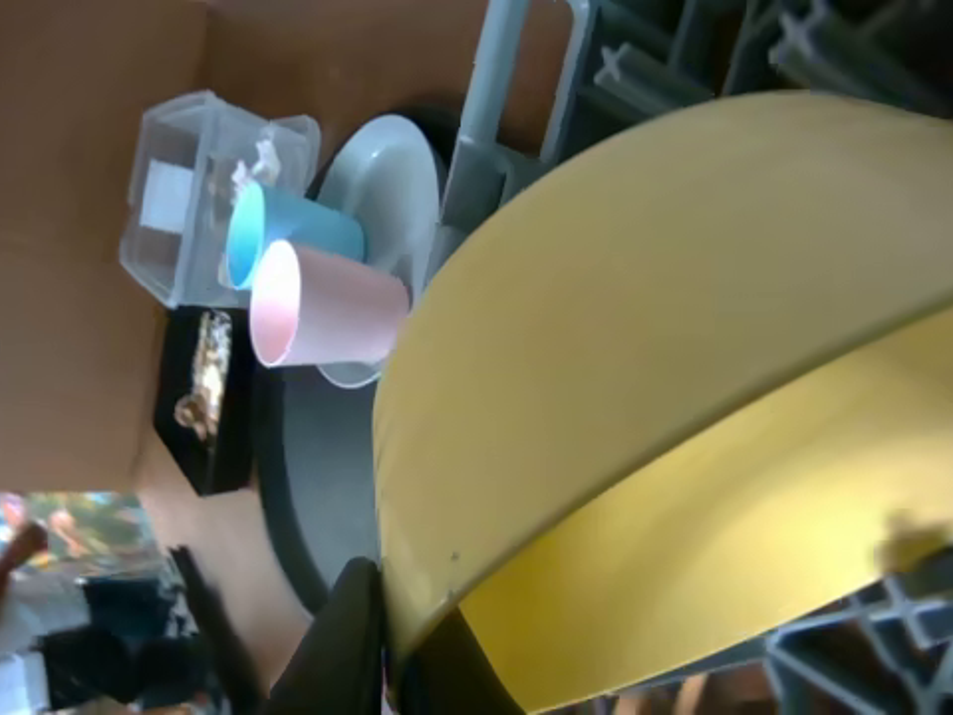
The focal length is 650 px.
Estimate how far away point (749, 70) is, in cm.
23.5
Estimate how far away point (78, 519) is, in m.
2.723
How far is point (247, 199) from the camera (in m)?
0.460
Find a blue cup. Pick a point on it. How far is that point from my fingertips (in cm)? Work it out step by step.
Where the fingertips would meet: at (390, 592), depth ≈ 9.5 cm
Blue cup: at (274, 215), depth ≈ 43.1 cm
Ahead = object depth - fingertip depth = 43.1 - 9.5 = 33.6 cm
Right of the fingertips ≈ -7.8 cm
Down from the fingertips ≈ -12.9 cm
Distance = √(ahead² + right² + down²) = √(33.6² + (-7.8)² + (-12.9)²) = 36.8 cm
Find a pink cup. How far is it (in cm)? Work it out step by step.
Position in the image: (328, 304)
Opposite edges: (329, 255), (329, 362)
Span in the image = 362 - 255 = 107 px
Physical span ≈ 6.4 cm
Depth = focal length · physical span / span in the image = 650 · 6.4 / 107 = 38.9 cm
